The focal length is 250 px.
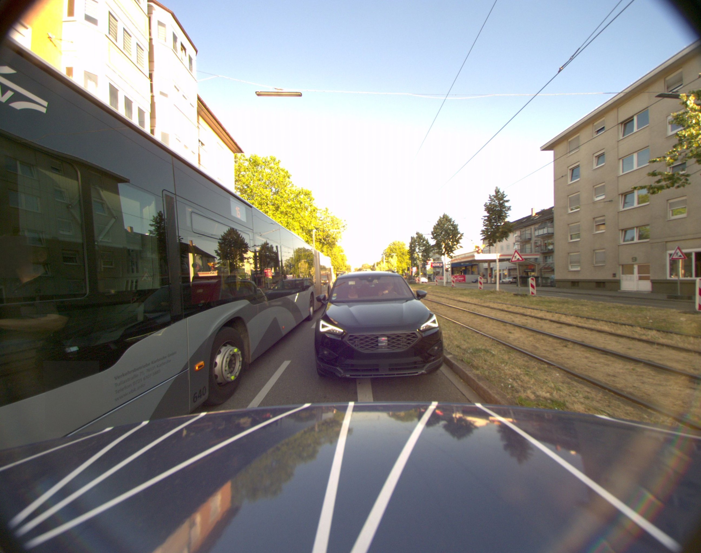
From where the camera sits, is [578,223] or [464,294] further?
[578,223]

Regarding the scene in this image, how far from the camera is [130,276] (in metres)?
1.91

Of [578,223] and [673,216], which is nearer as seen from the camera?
[673,216]

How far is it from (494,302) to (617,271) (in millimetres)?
13730

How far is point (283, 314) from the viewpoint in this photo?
5.60 m

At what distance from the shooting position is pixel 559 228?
79.4ft

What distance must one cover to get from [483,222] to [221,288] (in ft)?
56.6

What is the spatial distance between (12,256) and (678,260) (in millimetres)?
23447

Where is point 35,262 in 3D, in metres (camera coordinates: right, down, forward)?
(-1.72, -0.09, 1.33)

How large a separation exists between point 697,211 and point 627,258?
4576 millimetres

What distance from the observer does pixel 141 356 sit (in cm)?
187

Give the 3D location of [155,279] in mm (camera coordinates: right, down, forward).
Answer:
(-1672, -2, 2095)

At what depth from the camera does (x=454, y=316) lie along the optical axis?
9720 mm

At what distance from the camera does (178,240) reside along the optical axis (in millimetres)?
2385

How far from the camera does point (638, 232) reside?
17.8m

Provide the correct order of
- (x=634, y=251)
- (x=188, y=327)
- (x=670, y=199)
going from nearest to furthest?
(x=188, y=327)
(x=670, y=199)
(x=634, y=251)

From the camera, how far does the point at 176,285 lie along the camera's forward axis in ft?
7.56

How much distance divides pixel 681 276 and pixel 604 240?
16.4ft

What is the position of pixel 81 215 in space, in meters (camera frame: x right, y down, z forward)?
(-1.76, -0.42, 1.60)

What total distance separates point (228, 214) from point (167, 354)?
2.04 meters

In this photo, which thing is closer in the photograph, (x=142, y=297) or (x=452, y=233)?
(x=142, y=297)

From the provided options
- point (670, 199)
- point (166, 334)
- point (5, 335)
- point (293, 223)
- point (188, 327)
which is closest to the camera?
point (5, 335)

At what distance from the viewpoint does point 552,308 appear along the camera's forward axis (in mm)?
11075
